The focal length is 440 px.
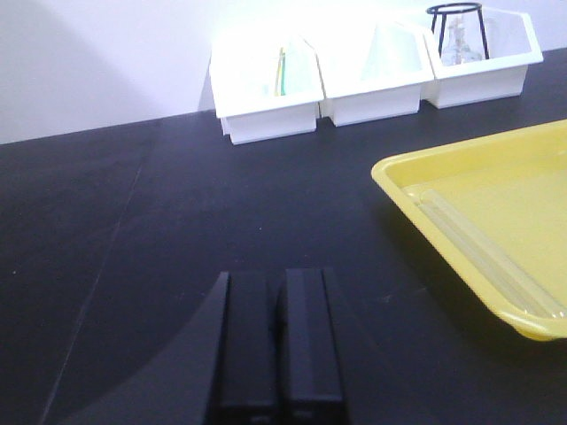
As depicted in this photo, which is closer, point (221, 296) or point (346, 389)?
point (346, 389)

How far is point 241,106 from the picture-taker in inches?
24.28

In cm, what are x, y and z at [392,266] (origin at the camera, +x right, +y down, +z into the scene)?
(10.1, 6.1, 36.6)

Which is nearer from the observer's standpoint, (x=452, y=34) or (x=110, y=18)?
(x=452, y=34)

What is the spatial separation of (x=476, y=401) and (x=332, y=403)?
230mm

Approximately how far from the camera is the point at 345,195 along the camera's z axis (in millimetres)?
484

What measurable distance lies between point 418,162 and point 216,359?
1.406 ft

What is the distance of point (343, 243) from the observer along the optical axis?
1.327ft

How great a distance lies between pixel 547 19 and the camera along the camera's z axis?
0.832m

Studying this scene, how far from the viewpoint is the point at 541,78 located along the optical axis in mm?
724

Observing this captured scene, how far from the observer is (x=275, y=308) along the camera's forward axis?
98 millimetres

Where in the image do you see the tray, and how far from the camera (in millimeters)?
(524, 199), 422 millimeters

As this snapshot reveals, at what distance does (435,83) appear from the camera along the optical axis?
0.649 m

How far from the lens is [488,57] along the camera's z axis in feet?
2.342

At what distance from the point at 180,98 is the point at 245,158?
0.951 ft

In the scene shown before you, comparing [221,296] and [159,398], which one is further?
[221,296]

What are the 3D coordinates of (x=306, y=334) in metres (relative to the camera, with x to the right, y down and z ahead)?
(0.007, 0.028, 0.087)

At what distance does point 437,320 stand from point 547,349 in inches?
2.65
